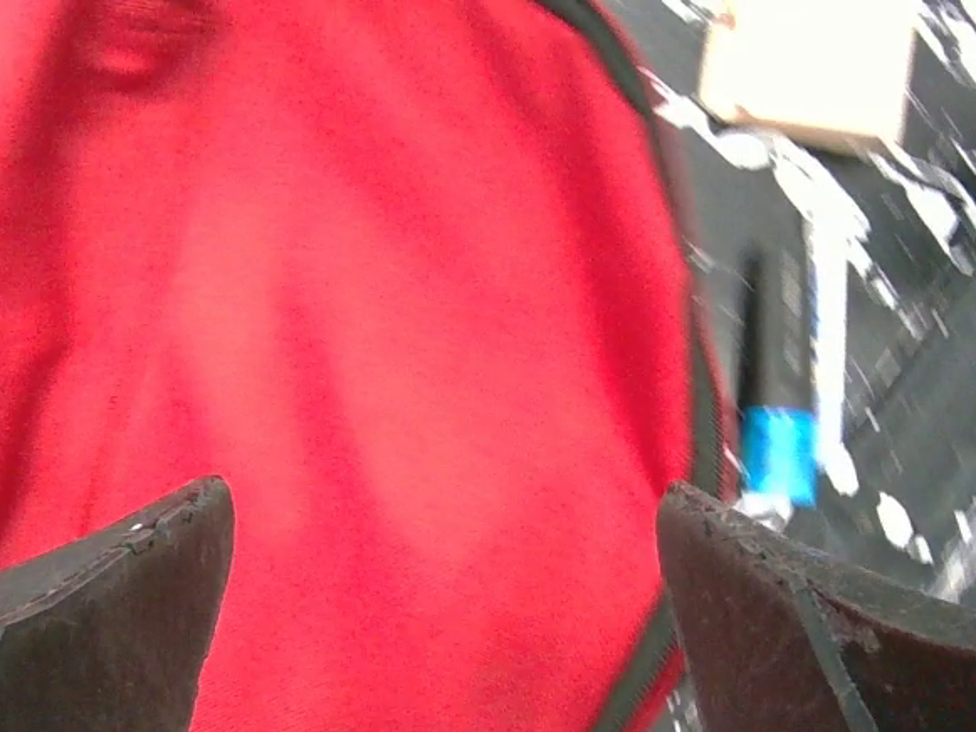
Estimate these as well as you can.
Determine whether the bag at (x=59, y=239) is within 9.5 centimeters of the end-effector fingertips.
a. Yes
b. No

b.

